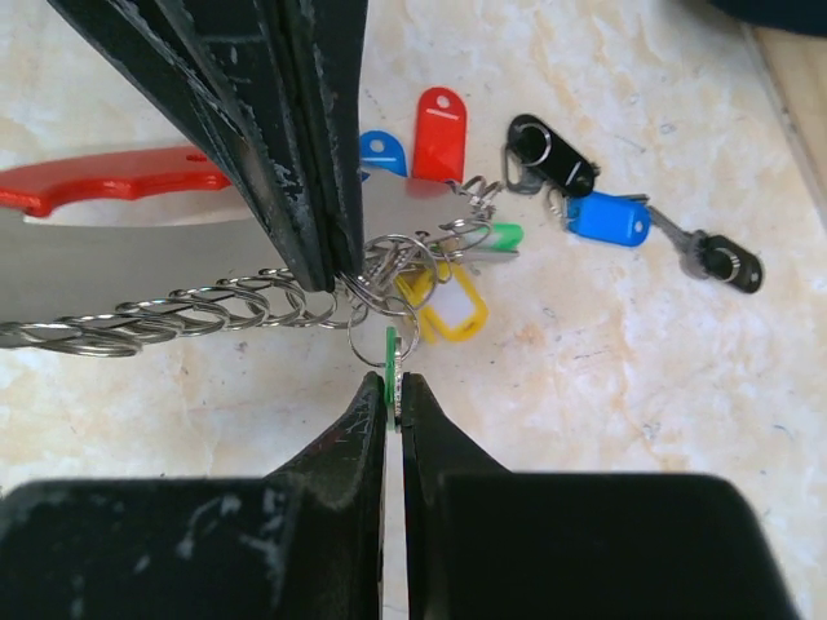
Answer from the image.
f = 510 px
Can you tell how far the blue key at (607, 218) is from the camera in inches? Format: JSON
Answer:
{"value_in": 9.4}
Measure the width of the blue key at (607, 218) from the image. Measure in inches. Format: JSON
Answer:
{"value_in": 0.8}
